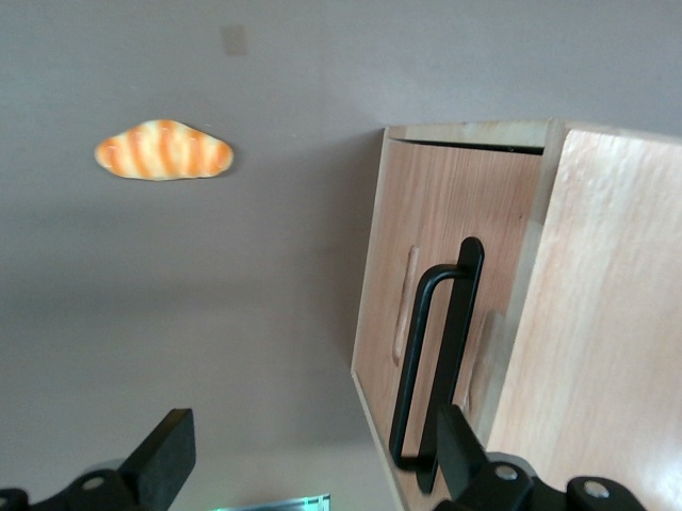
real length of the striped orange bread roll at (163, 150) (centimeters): 13.8
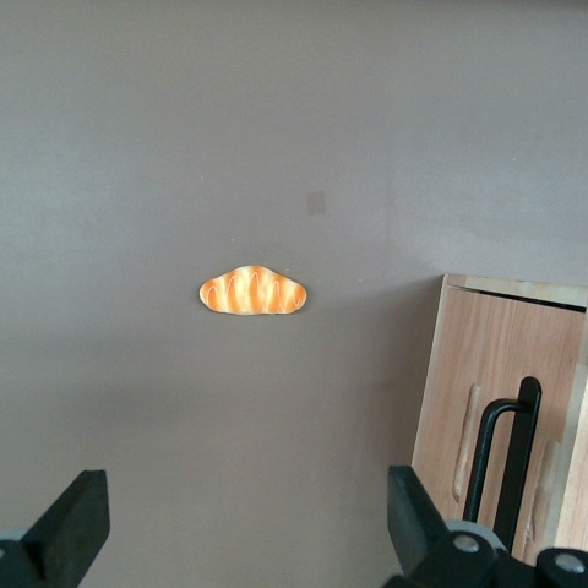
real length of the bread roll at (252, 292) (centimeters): 13.5
